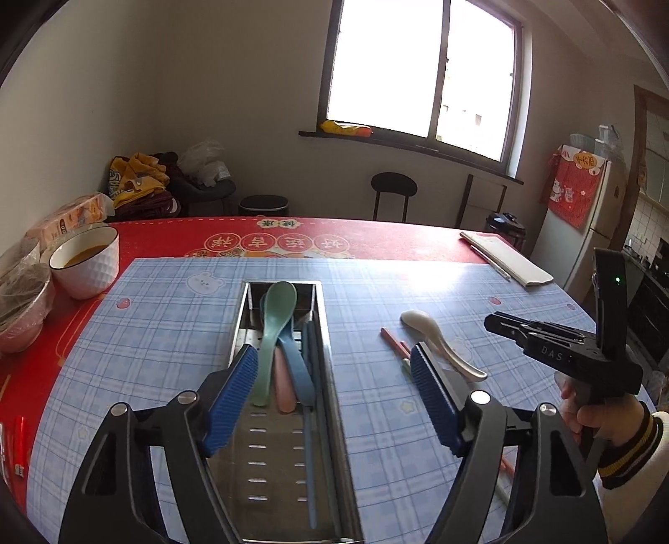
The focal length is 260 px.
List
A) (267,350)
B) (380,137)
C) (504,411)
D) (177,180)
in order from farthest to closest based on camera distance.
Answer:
(380,137) > (177,180) > (267,350) > (504,411)

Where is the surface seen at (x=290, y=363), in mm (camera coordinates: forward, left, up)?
(230, 39, -79)

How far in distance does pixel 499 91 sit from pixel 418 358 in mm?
2093

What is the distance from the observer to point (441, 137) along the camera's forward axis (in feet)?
4.432

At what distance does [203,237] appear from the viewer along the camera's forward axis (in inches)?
18.97

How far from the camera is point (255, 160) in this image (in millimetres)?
1143

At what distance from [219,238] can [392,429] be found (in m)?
0.455

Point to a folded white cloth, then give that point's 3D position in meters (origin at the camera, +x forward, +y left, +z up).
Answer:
(506, 260), at (0.547, -0.443, 0.046)

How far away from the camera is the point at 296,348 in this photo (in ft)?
0.804

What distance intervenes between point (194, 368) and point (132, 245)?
0.385 metres

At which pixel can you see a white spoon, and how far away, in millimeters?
(439, 339), 296 millimeters

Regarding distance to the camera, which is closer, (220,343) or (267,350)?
(267,350)

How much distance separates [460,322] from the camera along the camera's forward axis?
345 mm

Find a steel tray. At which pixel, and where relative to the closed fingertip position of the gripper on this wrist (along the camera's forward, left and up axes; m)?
[320, 347], offset (0.113, 0.011, -0.033)

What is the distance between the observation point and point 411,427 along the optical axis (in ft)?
0.674

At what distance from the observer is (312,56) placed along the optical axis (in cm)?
91.0

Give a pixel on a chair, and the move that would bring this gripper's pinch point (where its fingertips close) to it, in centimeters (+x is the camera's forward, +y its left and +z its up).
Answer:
(394,183), offset (111.6, -32.3, 52.4)

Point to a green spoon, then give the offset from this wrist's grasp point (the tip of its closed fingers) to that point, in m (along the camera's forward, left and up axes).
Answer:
[274, 327], offset (0.136, 0.062, -0.017)

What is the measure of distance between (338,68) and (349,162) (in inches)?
22.75

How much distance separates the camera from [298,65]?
925 mm

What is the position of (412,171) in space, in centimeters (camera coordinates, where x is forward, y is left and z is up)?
(130.6, -44.9, 59.8)
